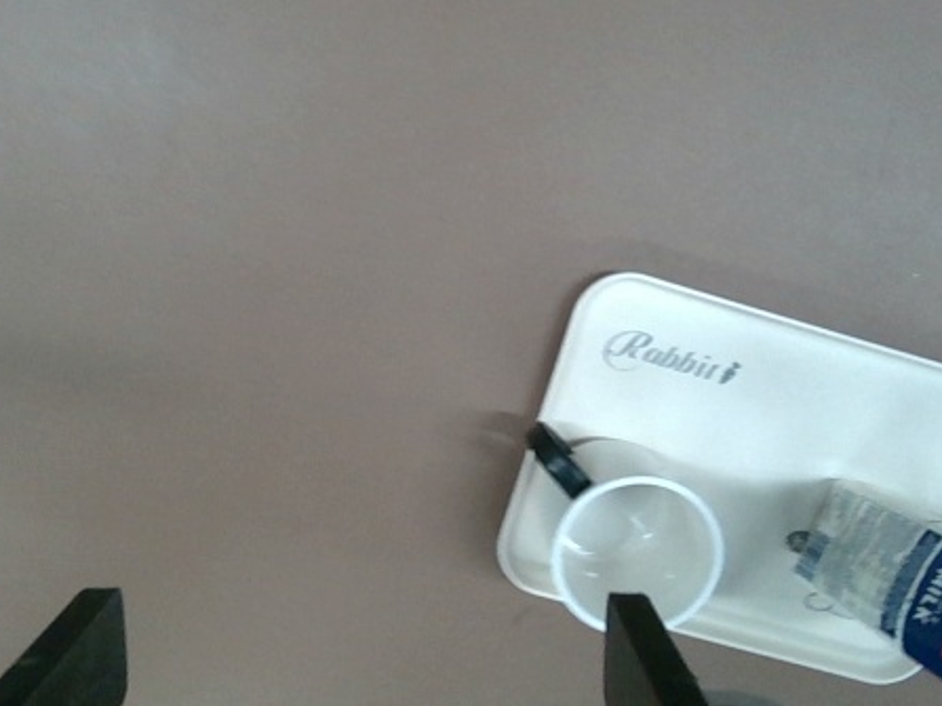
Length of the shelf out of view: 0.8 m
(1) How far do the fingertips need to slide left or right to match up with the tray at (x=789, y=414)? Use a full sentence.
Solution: Measured sideways from the fingers, the position of the tray at (x=789, y=414) is 254 mm to the right.
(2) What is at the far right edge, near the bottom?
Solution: It is a milk container with a pale, greyish body and a dark blue section with white lettering.
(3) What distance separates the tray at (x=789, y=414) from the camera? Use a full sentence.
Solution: The z-distance from the camera to the tray at (x=789, y=414) is 531 mm.
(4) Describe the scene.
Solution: A white tray with the word "Rabbit" on it sits on a plain brownish-grey surface. On it are a white mug with a dark handle and a milk container with a blue section. Two dark gripper fingers show at the bottom of the picture.
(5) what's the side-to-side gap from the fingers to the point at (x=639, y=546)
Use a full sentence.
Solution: Measured sideways from the fingers, the position of the point at (x=639, y=546) is 159 mm to the right.
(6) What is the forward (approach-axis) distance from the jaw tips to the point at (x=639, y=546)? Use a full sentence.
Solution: Along the gripper's pointing direction, the point at (x=639, y=546) lies ahead of the fingertips by 371 mm.
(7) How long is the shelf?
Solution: 0.8 m
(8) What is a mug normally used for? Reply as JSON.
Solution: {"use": "holding drinks"}
